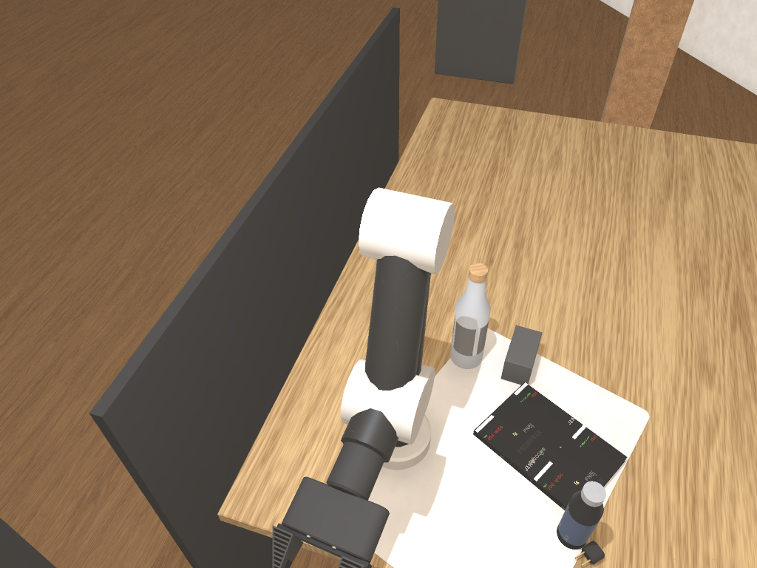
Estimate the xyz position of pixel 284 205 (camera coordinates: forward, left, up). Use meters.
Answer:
(1.203, 0.187, 0.156)

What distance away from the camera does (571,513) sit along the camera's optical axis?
0.842 m

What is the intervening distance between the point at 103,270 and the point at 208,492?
166.9 cm

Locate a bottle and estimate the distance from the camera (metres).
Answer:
(582,515), 0.826 metres

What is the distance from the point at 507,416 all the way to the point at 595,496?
251mm

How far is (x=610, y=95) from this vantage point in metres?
3.027

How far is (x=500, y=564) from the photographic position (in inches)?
34.83

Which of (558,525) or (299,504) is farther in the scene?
(558,525)

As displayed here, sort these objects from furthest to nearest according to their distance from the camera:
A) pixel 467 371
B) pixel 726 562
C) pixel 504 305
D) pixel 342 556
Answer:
pixel 504 305
pixel 467 371
pixel 726 562
pixel 342 556

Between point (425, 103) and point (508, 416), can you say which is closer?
point (508, 416)

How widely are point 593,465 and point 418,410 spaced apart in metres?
0.393

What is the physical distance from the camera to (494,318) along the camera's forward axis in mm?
1214

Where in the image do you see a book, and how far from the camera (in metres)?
[548, 445], 1.001 metres

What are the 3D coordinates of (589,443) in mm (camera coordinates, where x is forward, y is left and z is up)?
(1002, -349, -263)

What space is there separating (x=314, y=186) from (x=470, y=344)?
517 mm

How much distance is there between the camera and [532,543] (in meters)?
0.904

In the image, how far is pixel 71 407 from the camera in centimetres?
206.3

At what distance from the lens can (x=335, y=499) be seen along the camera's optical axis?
71.0 centimetres

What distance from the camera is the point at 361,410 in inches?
29.62
